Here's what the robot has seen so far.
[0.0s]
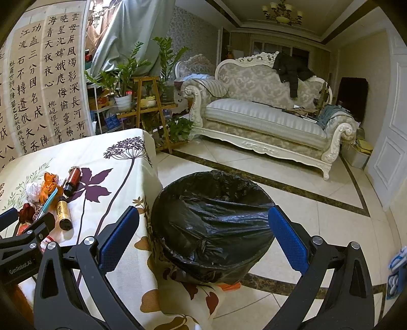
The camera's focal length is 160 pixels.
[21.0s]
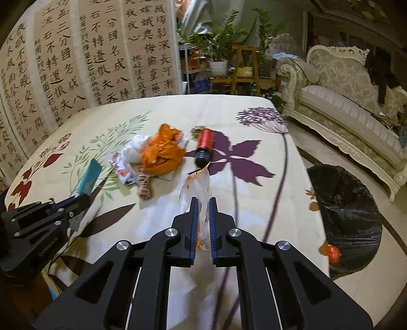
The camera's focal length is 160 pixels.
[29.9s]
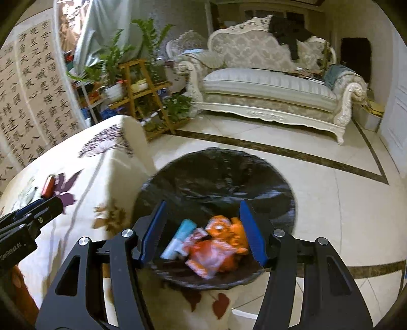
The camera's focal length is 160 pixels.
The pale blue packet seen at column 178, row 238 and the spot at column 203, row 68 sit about 150.2cm from each other.
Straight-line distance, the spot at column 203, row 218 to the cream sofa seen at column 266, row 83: 123.3cm.
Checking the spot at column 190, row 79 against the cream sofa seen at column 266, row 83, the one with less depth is the cream sofa seen at column 266, row 83.
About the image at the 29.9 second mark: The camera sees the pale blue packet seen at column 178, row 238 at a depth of 24.0cm.
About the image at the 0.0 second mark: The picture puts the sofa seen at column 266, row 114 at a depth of 132.5cm.
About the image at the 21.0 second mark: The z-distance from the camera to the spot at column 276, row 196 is 17.1cm.
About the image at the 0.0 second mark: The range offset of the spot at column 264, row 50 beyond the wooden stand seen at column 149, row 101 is 287.1cm.
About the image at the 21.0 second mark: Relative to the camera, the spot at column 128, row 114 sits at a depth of 37.7cm.
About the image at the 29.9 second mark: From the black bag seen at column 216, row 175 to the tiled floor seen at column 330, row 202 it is 85.6cm.
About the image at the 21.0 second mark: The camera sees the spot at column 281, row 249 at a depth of 6.2cm.
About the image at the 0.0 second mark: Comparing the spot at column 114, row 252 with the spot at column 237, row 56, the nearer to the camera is the spot at column 114, row 252.
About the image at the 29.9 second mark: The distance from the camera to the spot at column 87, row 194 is 17.4cm.
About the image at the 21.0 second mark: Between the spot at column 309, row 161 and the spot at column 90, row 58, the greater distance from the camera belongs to the spot at column 309, row 161.
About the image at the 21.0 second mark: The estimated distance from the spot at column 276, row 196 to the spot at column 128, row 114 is 39.8cm.
